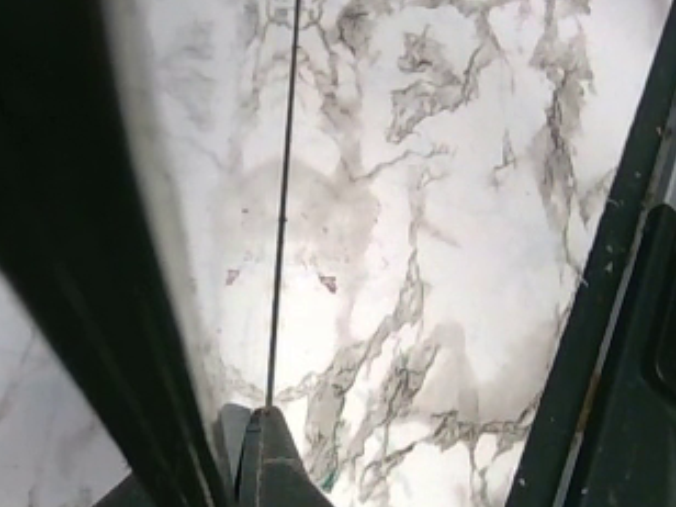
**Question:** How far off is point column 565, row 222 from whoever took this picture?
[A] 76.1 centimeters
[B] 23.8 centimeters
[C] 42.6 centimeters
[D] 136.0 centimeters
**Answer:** C

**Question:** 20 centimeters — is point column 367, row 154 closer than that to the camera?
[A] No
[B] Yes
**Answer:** A

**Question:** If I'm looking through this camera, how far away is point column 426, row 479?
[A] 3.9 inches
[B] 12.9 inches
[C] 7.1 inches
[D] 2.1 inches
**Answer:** B

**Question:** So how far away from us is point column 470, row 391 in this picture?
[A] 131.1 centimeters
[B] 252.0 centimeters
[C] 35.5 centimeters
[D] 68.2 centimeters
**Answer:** C

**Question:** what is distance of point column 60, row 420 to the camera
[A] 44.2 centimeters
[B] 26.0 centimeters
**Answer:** B

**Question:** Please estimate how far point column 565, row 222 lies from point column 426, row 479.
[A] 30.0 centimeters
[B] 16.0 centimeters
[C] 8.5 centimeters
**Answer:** B

